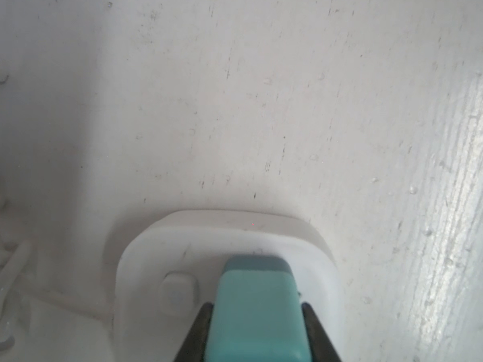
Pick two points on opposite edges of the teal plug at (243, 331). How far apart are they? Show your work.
Physical size ≈ 2.5 cm
Endpoints: (209, 331), (305, 331)
Apparent size = 305 − 209 = 96 px
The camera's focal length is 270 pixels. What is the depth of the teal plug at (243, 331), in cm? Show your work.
Depth = focal length × physical size / apparent size = 270 × 2.5 / 96 = 7.0 cm
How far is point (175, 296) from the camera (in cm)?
11.5
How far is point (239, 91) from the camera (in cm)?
13.3
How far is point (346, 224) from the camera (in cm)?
13.4
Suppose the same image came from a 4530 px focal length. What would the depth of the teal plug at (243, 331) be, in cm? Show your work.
Depth = focal length × physical size / apparent size = 4530 × 2.5 / 96 = 118.0 cm
